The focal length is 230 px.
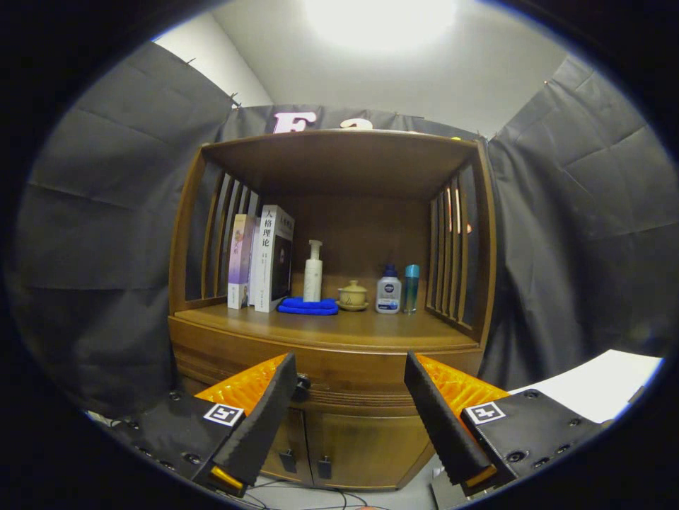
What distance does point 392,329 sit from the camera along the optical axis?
38.9 centimetres

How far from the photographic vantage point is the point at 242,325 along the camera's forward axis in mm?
357

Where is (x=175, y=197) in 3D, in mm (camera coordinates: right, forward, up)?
(-743, 818, 303)

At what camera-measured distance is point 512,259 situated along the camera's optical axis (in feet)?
2.830

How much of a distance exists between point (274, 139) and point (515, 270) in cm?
107.0

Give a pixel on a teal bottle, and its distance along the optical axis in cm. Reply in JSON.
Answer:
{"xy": [412, 287], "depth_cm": 54.9}

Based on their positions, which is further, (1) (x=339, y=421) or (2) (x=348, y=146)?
(2) (x=348, y=146)

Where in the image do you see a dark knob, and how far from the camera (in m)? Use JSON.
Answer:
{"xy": [303, 386], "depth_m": 0.276}

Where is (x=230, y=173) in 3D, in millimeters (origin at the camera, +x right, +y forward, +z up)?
(-275, 500, 235)

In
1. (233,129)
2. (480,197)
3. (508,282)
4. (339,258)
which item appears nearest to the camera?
(480,197)

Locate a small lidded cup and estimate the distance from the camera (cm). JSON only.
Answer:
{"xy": [353, 295], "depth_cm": 56.1}

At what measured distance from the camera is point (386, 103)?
1891mm

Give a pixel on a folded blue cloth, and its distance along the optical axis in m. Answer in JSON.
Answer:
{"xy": [308, 306], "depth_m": 0.498}

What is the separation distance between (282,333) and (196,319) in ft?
0.543

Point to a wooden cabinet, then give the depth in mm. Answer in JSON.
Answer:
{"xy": [328, 234], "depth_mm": 678}

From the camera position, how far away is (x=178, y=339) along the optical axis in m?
0.320

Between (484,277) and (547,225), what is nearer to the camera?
(484,277)

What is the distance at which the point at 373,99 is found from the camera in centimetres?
190.9

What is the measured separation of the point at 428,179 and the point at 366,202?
22.3cm

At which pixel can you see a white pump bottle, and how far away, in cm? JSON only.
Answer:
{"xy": [313, 273], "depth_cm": 56.6}

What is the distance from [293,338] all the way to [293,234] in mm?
430

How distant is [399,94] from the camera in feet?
6.062

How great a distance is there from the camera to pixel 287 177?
0.552 metres
